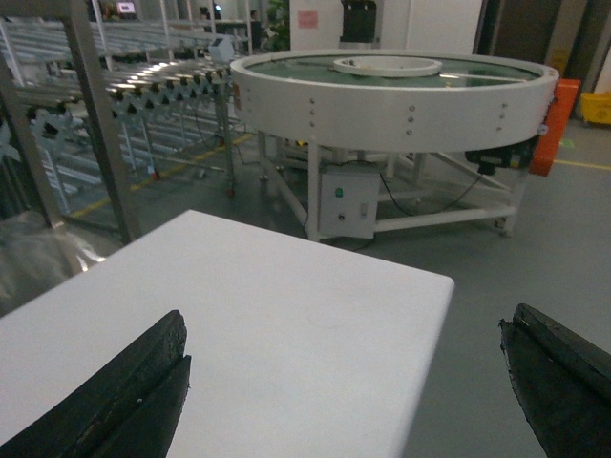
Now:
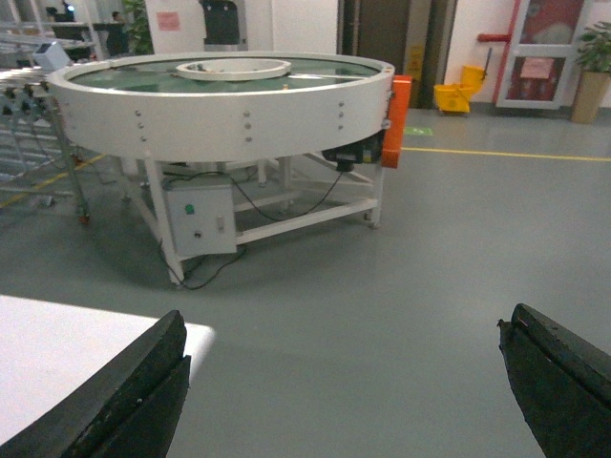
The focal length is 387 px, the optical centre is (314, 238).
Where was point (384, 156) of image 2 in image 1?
[534, 163]
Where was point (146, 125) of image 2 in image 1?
[317, 112]
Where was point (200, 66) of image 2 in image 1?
[351, 62]
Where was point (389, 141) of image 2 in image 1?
[542, 148]
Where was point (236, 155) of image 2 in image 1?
[393, 146]
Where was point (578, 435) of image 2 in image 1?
on the gripper
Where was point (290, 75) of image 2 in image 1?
[441, 75]
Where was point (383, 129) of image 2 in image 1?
[538, 134]
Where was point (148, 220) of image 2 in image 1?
[290, 200]
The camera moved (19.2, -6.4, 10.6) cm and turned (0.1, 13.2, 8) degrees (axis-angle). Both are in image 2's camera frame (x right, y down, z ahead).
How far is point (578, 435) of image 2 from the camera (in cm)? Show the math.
Match in image 1: it moves with the camera, so can't triangulate
Depth by eye ≈ 7.8 cm
